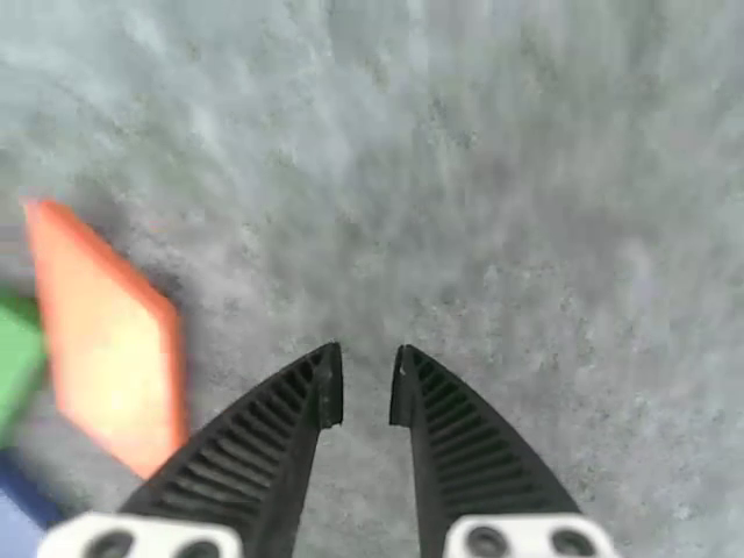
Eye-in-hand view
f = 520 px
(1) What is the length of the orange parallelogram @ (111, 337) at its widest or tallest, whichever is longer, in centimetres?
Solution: Roughly 5.6 cm.
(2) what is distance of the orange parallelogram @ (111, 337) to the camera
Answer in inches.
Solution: Roughly 4.5 in from the viewpoint.
